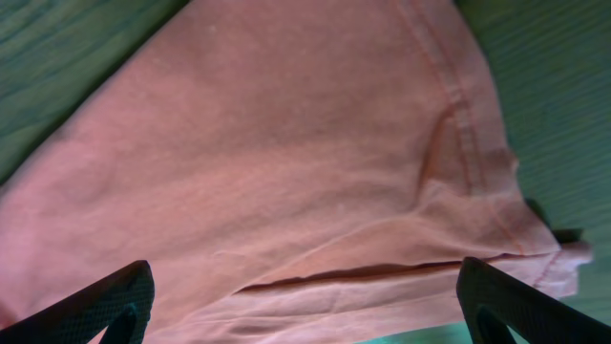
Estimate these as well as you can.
Question: What depth does the camera see the surface at (489, 84) at, in centimeters? Round it.
Answer: Approx. 14 centimetres

Question: Distance of the surface at (491, 55) from the lens, in centimeters? Round it.
Answer: Approx. 13 centimetres

Question: Range to the surface at (53, 231), in centimeters? Round it.
Answer: Approx. 19 centimetres

Question: The surface at (154, 154) or the surface at (163, 293), which one's closer?
Answer: The surface at (154, 154)

Question: I want to know how far the surface at (105, 214) is from the camera. In centimeters, please. Round it.
Answer: Approx. 18 centimetres

Question: Could you estimate how far the surface at (544, 157) is from the camera, in centimeters? Round it.
Answer: Approx. 16 centimetres

Question: What distance separates the surface at (491, 55) from the surface at (53, 231), in centimeters? Round it.
Answer: Approx. 26 centimetres

